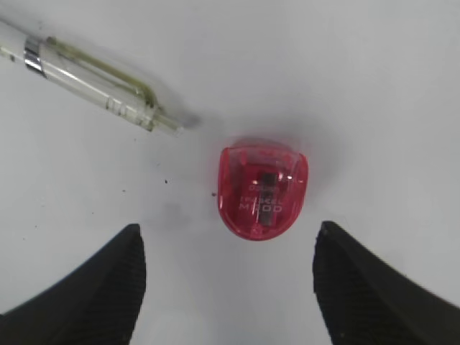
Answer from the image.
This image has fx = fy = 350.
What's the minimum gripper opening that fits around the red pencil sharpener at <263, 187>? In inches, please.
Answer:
1.5
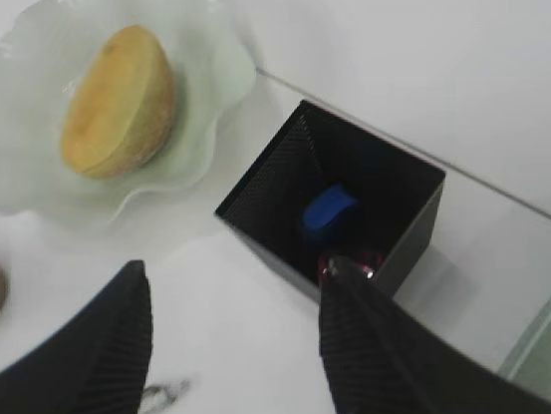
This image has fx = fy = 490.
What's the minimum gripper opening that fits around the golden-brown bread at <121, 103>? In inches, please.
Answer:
2.7
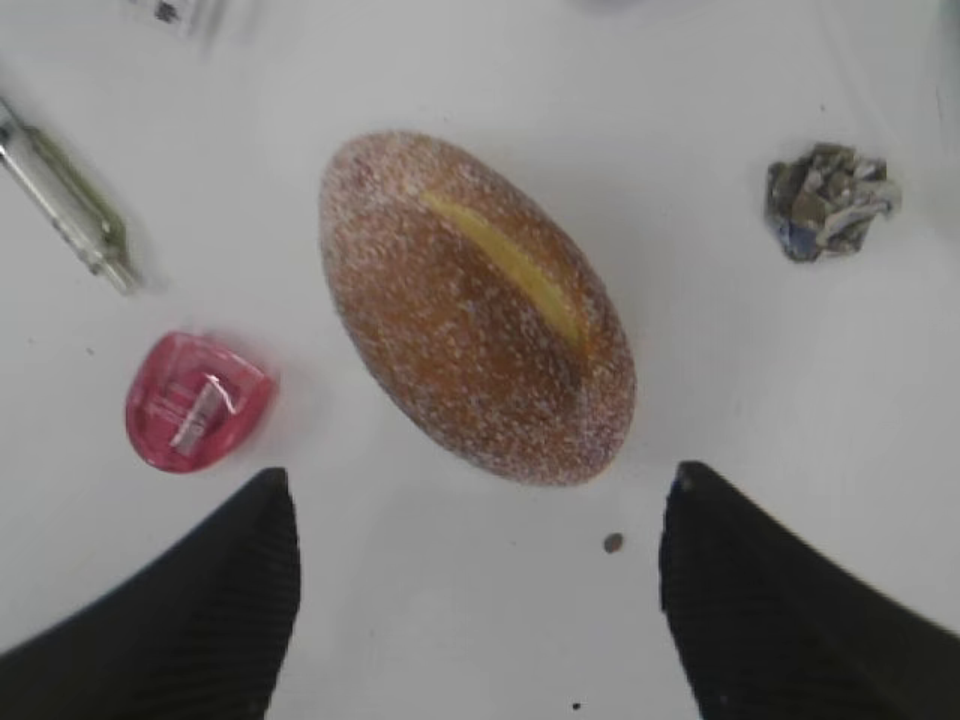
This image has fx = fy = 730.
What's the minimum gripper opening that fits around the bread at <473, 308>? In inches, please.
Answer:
2.3
